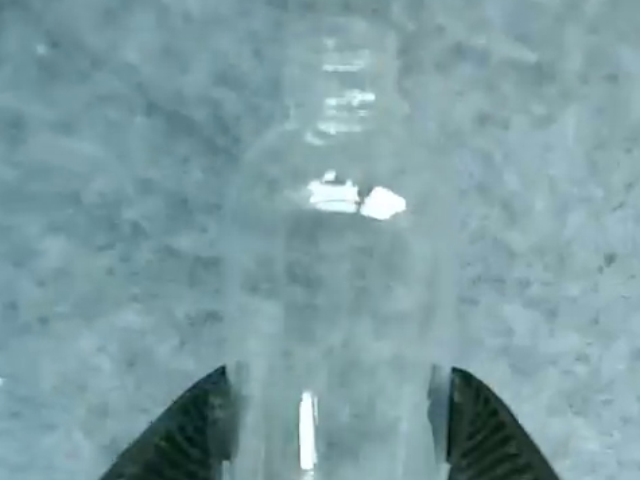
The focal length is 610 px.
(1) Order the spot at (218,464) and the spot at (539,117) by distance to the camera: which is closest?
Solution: The spot at (218,464)
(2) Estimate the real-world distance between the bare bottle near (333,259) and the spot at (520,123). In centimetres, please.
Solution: Approximately 4.9 centimeters
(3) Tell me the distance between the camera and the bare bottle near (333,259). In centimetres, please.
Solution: Approximately 12.3 centimeters
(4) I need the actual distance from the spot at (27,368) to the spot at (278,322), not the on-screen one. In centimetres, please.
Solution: Approximately 5.8 centimeters
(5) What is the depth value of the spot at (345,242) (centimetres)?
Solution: Approximately 12.2 centimeters
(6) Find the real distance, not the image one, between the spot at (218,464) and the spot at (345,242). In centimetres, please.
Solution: Approximately 4.8 centimeters
